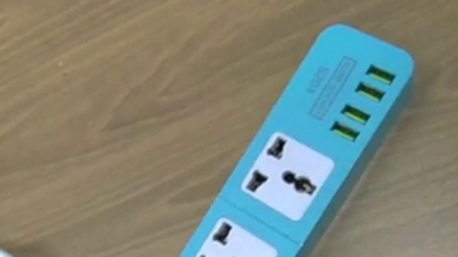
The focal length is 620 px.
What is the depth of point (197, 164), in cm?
34.8
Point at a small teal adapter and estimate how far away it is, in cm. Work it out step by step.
Position in the image: (331, 120)
Edge pixels: (246, 149), (338, 208)
Span in pixels = √((338 - 246)² + (208 - 149)²) = 109 px
True span ≈ 5.3 cm
Distance = focal length × true span / span in pixels = 620 × 5.3 / 109 = 30.1 cm
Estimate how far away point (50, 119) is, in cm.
39.0
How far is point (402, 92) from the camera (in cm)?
28.9
